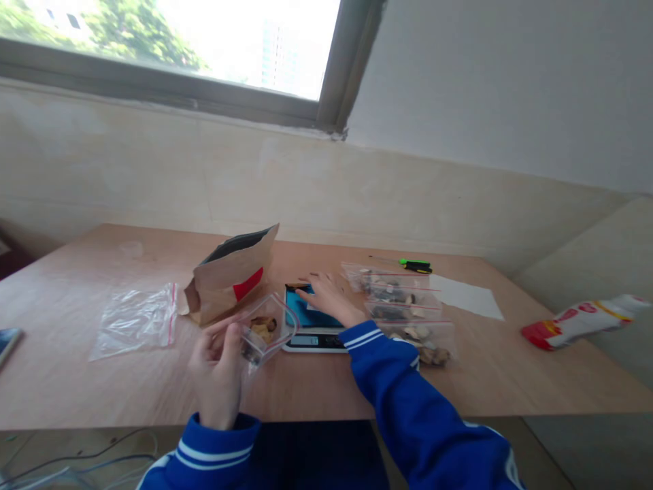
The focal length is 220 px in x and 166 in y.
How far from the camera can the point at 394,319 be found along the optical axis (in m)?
0.438

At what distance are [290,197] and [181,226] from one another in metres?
0.321

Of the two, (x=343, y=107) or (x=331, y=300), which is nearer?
(x=331, y=300)

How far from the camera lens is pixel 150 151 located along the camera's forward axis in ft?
1.460

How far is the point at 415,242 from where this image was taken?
2.488 ft

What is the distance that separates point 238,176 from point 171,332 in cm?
44.3

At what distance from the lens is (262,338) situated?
0.311m

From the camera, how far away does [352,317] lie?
0.332 metres

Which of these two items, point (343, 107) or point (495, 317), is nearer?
point (343, 107)

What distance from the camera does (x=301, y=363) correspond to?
35.0 centimetres

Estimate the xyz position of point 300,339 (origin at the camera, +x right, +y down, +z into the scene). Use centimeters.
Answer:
(-4.5, 21.9, 37.1)

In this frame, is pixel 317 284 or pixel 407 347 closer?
pixel 407 347

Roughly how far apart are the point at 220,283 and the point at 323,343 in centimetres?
23.0

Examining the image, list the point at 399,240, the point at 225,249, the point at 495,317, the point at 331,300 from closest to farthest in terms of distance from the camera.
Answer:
the point at 225,249, the point at 331,300, the point at 495,317, the point at 399,240

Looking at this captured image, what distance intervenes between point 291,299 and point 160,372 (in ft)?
0.776

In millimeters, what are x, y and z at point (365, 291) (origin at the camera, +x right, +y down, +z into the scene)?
(88, 143, 502)

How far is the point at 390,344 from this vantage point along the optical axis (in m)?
0.302

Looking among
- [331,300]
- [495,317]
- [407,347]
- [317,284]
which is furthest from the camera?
[495,317]

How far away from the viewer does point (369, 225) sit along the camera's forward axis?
2.160 ft

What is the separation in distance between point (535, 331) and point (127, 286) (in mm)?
853

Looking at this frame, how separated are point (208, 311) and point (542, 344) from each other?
0.666 metres

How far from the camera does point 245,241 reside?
0.286m

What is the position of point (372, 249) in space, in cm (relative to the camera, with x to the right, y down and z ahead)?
(15.2, 2.2, 73.4)
